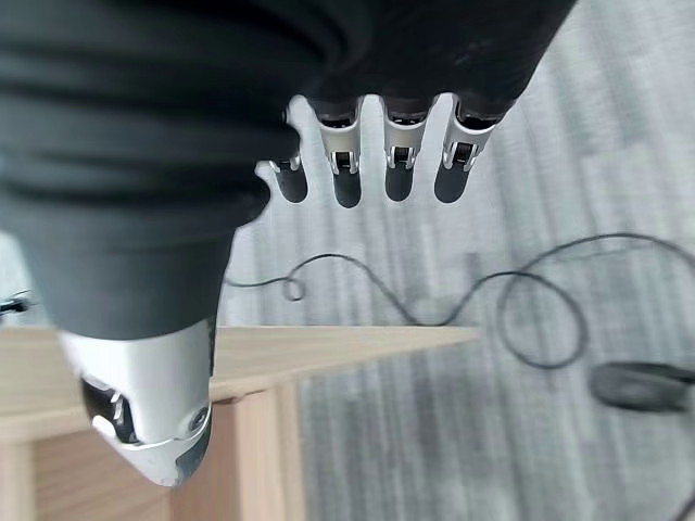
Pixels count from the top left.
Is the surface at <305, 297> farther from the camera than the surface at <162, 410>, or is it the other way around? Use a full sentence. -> Looking at the surface at <305, 297> and the surface at <162, 410>, the one further back is the surface at <305, 297>.
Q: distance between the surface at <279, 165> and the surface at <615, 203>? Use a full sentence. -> From the surface at <279, 165> to the surface at <615, 203> it is 59.8cm.
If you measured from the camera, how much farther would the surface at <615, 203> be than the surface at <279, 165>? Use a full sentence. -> The distance from the camera to the surface at <615, 203> minus the distance to the surface at <279, 165> comes out to 36.3cm.
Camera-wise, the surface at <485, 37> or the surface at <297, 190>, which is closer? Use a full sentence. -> Looking at the surface at <485, 37> and the surface at <297, 190>, what sits nearer the lens is the surface at <485, 37>.
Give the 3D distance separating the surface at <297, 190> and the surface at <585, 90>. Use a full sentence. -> The segment joining the surface at <297, 190> and the surface at <585, 90> has a length of 64.1cm.
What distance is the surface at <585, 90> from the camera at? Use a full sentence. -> From the lens, the surface at <585, 90> is about 57.0cm away.
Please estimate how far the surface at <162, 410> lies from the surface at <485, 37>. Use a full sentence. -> The distance separating the surface at <162, 410> and the surface at <485, 37> is roughly 10.5cm.
